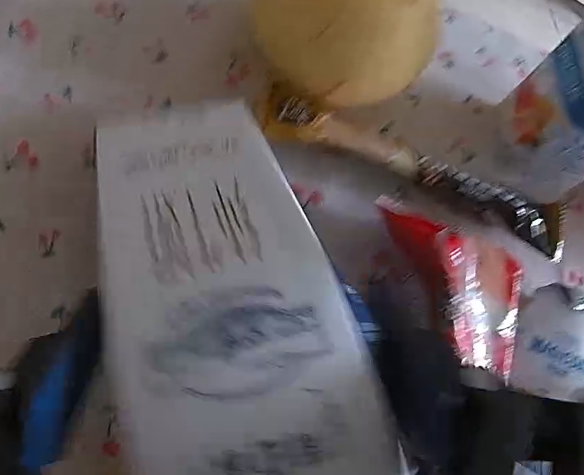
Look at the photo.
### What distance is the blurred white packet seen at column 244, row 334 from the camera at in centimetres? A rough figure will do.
9

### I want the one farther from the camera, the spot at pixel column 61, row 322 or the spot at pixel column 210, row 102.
spot at pixel column 210, row 102

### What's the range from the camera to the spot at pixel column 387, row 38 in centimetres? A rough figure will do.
14

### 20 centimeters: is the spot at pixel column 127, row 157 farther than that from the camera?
no

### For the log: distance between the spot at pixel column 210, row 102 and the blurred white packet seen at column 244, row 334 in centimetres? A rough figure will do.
12

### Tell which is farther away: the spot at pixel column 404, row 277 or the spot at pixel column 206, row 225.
spot at pixel column 404, row 277

